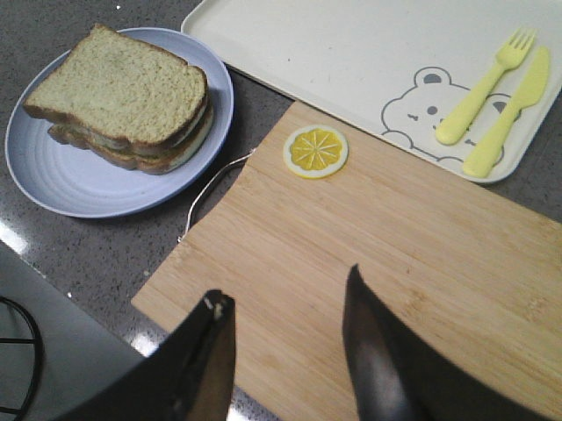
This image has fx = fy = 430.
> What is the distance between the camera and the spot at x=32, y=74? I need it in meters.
It's 0.503 meters away.
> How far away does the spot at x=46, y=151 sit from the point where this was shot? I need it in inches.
17.4 inches, roughly.
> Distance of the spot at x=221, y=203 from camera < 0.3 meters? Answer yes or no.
no
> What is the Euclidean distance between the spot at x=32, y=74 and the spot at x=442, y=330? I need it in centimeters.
Straight line: 50.4 centimeters.
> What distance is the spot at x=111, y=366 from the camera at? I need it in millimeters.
Maybe 1168 millimeters.
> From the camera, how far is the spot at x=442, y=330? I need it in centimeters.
31.2 centimeters, roughly.
